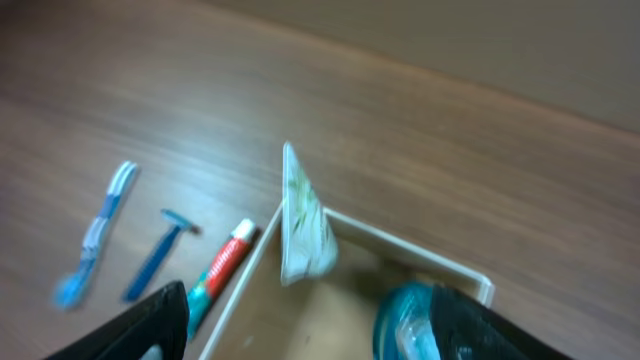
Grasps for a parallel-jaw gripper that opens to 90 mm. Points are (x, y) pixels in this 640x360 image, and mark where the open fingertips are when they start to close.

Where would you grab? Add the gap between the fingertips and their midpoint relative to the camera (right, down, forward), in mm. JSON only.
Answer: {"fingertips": [[198, 264], [239, 283]], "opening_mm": 56, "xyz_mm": [-113, 109, 372]}

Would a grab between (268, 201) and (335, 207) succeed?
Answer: Yes

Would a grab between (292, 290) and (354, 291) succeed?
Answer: No

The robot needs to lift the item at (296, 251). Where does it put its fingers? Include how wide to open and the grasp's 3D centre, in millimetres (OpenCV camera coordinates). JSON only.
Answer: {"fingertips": [[273, 217], [331, 216]], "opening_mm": 38, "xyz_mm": [-10, 25, 212]}

